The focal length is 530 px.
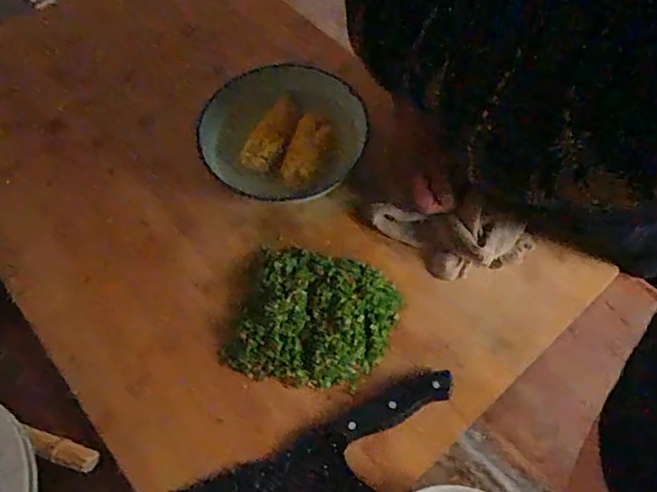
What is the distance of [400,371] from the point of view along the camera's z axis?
51.2 cm

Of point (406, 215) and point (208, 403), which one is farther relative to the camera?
point (406, 215)

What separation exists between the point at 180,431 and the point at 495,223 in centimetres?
36.4

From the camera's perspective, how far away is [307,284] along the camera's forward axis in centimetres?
52.8

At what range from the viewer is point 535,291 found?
0.553 m

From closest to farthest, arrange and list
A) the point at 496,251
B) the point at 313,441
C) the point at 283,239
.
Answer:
the point at 313,441 → the point at 496,251 → the point at 283,239

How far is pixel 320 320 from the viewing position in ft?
1.680

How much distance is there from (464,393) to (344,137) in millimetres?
293

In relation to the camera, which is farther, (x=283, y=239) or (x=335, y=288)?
(x=283, y=239)

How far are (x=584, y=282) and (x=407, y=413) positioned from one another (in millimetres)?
235

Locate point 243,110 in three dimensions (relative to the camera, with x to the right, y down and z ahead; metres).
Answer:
(-0.092, -0.148, 0.586)

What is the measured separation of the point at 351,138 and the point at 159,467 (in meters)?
0.372

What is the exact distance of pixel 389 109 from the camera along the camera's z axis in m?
0.572

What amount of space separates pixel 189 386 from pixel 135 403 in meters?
0.049

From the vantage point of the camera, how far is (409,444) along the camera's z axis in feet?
1.594

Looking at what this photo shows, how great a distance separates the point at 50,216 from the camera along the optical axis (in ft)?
1.975

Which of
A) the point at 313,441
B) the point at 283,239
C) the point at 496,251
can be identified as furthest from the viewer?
the point at 283,239

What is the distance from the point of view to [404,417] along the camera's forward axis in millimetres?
490

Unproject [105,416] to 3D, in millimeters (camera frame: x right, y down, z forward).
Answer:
(-203, 155, 494)

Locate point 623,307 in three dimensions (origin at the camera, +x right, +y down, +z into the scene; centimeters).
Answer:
(30.9, 6.4, 54.8)

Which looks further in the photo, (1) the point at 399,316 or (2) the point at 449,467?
(1) the point at 399,316

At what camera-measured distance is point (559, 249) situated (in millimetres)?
569

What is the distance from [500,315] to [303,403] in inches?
8.65
